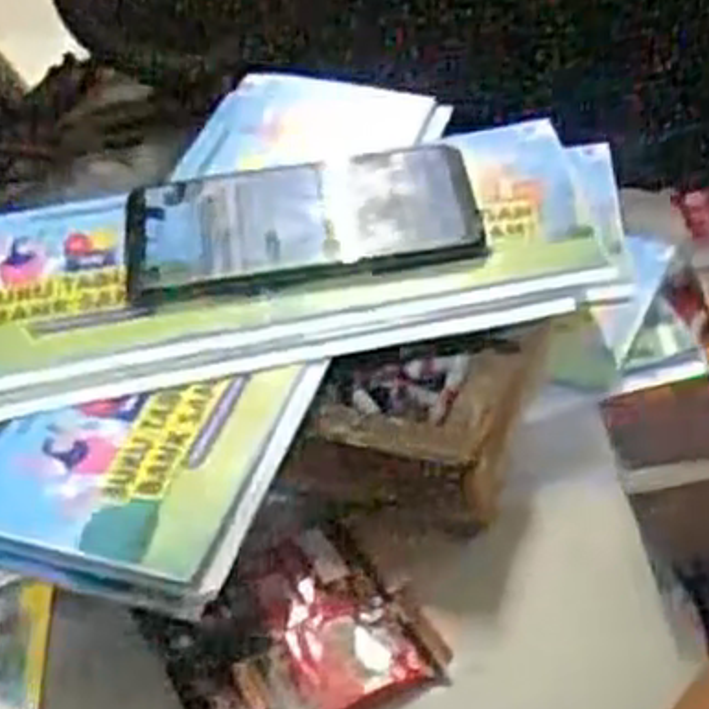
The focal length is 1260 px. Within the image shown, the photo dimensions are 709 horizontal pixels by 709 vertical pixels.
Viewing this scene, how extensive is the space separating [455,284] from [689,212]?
2.035 ft

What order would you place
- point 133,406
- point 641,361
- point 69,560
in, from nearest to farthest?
1. point 69,560
2. point 133,406
3. point 641,361

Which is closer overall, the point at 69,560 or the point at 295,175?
the point at 69,560

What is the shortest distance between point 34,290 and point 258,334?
112 millimetres

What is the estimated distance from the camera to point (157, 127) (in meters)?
1.370

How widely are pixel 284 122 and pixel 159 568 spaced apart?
276 millimetres

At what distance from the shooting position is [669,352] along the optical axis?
0.602 meters

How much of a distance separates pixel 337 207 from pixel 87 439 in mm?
166

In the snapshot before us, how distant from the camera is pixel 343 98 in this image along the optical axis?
671 mm

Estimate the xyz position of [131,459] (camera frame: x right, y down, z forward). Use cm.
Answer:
(-8.9, 4.2, 51.1)

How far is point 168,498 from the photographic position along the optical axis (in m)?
0.496

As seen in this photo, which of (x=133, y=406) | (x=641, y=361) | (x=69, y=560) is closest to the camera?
(x=69, y=560)

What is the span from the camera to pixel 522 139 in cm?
63.1

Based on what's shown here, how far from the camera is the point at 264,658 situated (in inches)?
19.51

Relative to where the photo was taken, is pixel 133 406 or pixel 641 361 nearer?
pixel 133 406

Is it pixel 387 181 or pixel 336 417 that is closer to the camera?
pixel 336 417

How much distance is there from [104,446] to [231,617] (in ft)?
0.281

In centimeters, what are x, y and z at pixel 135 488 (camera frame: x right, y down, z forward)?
(-8.6, 5.2, 49.9)

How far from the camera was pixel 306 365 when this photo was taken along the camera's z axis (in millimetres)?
538

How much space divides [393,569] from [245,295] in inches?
5.49

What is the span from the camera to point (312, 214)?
597 mm

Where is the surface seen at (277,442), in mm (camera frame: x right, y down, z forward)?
(-31, 35, 512)

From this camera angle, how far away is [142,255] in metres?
0.591
